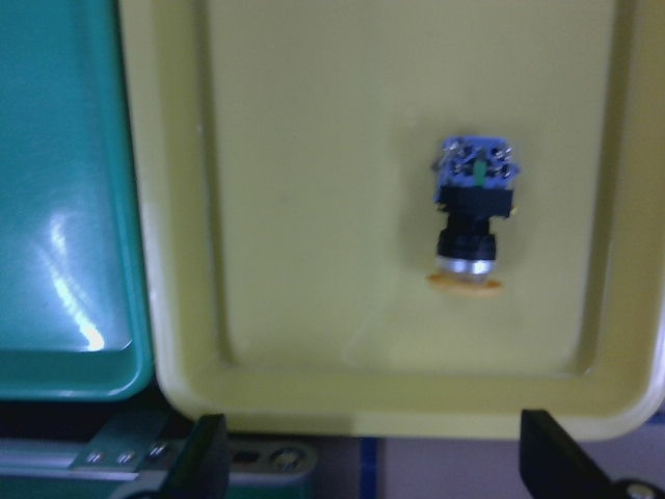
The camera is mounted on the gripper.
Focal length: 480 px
The distance separating the green tray at (x=61, y=208) and the yellow button at (x=474, y=212) is roughly 21.8 cm.
The distance separating the surface at (x=57, y=278) and the surface at (x=600, y=252) is roughly 29.5 cm.
The distance separating the surface at (x=605, y=45) and the surface at (x=506, y=243) is roughly 10.5 cm.
The distance separating the surface at (x=144, y=33) and the surface at (x=595, y=404) is roughly 28.4 cm.
The surface at (x=506, y=243) lies at roughly 25.5 cm from the camera.
The yellow button at (x=474, y=212) lies at roughly 22.9 cm from the camera.
The distance from the camera to the green tray at (x=61, y=208) comes out to 26.4 cm.
